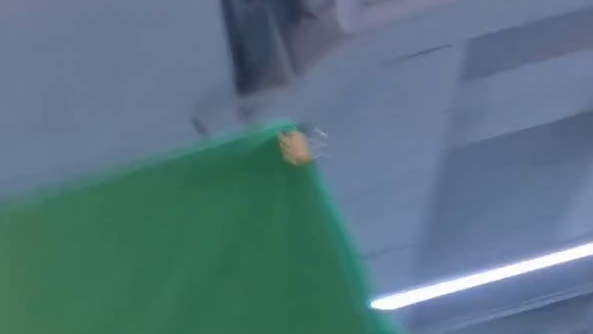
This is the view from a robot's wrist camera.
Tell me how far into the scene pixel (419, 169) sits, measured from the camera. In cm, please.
Maybe 153.9cm.
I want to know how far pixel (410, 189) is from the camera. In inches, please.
Somewhere near 62.1in.
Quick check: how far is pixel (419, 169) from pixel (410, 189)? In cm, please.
~5.3cm
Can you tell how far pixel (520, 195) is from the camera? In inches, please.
Roughly 67.9in from the viewpoint.
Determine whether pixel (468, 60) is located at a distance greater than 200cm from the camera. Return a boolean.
False
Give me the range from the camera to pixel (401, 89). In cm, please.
Approximately 137.0cm.
